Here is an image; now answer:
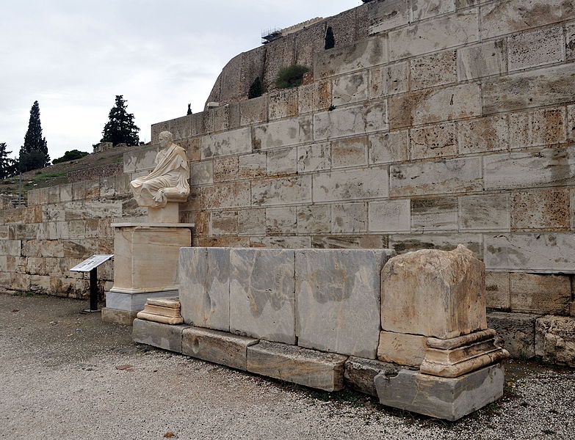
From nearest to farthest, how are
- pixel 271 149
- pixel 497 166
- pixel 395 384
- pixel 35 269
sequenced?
1. pixel 395 384
2. pixel 497 166
3. pixel 271 149
4. pixel 35 269

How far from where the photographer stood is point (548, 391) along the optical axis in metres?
3.73

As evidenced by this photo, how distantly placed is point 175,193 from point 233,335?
12.1 ft

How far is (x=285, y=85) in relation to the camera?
39938 mm

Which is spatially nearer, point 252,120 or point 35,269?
point 252,120

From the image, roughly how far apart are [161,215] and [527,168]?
5350 mm

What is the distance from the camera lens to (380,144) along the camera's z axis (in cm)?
595

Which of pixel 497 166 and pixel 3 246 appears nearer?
pixel 497 166

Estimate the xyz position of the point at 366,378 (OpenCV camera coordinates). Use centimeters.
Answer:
(57, 115, 357)

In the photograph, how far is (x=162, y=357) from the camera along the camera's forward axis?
5.07m

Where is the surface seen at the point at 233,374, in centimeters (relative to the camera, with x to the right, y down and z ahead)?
(-49, 138, 441)

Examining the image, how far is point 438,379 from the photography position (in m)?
3.12

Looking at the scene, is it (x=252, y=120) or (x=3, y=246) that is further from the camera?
(x=3, y=246)

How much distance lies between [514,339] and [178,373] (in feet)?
10.3

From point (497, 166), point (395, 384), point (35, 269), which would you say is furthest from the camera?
point (35, 269)

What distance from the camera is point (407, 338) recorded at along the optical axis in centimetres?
346

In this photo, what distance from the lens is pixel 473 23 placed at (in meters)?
5.34

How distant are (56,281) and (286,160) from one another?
6.44 meters

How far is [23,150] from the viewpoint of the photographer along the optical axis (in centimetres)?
4972

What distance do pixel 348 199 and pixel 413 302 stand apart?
2.89 metres

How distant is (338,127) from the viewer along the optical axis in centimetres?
635

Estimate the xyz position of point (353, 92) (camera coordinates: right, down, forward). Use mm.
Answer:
(841, -1630, 6262)

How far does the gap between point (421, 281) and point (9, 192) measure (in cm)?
3021
